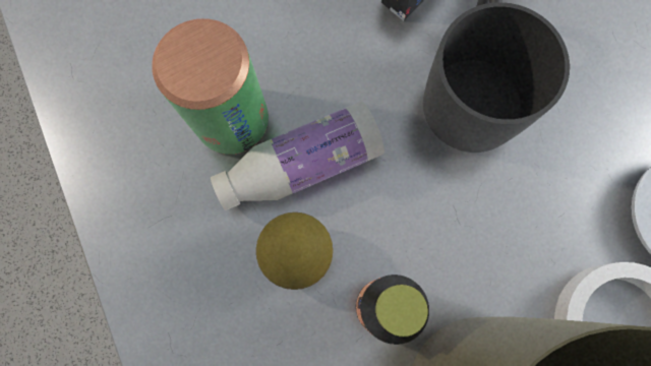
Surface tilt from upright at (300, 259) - 68°
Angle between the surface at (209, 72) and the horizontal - 0°
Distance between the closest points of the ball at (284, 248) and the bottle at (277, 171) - 1.5 centimetres
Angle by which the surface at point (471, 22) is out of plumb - 1°
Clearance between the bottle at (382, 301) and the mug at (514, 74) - 12.4 centimetres
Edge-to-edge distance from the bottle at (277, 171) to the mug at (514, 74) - 4.9 centimetres
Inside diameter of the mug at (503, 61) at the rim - 8.9 centimetres
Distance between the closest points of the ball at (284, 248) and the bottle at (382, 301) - 3.1 centimetres
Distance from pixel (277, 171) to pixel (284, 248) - 6.3 centimetres
